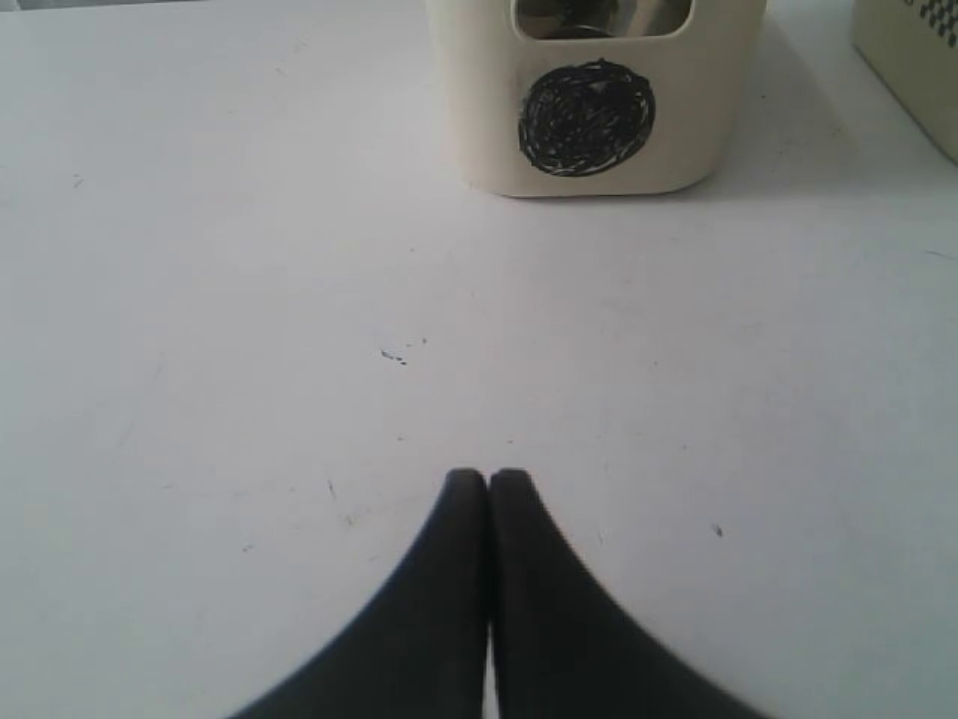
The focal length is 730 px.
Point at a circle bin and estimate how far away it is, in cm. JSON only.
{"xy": [566, 105], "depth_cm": 35.2}
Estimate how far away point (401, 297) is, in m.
0.35
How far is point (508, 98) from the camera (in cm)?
35.2
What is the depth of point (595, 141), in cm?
36.7
